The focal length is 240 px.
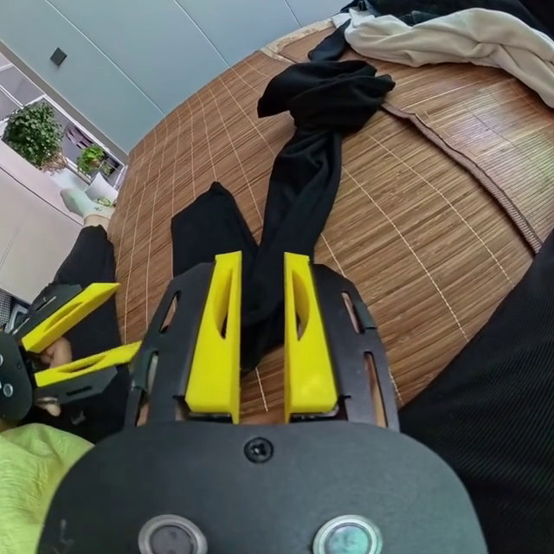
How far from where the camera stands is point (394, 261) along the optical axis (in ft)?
0.867

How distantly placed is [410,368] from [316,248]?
0.611ft

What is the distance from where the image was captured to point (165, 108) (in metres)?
1.562

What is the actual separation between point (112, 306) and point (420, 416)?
627 mm

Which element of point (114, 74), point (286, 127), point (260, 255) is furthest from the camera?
point (114, 74)

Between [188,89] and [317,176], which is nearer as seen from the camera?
[317,176]

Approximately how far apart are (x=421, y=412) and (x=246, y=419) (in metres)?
0.200

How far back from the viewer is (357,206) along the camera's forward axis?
0.315 metres

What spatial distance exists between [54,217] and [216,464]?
285.2cm

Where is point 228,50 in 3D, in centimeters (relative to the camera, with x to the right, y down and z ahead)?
(-33.6, -167.1, 129.3)

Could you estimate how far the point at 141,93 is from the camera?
1.393 meters

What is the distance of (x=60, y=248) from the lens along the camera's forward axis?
1731 mm

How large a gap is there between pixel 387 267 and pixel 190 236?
37.5 centimetres

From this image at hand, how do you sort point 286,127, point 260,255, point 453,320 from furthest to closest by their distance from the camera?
1. point 286,127
2. point 260,255
3. point 453,320

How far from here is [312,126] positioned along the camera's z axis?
0.389 meters

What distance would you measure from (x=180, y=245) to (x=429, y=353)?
1.523ft

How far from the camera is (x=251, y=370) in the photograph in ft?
0.964

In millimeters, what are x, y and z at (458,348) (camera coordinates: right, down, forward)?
(179, 71, 195)

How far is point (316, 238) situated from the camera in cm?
32.2

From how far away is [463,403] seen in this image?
169 mm

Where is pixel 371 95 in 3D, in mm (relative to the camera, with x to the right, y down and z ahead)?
(178, -329, 351)

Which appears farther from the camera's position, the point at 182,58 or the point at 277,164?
the point at 182,58

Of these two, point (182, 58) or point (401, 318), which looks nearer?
point (401, 318)
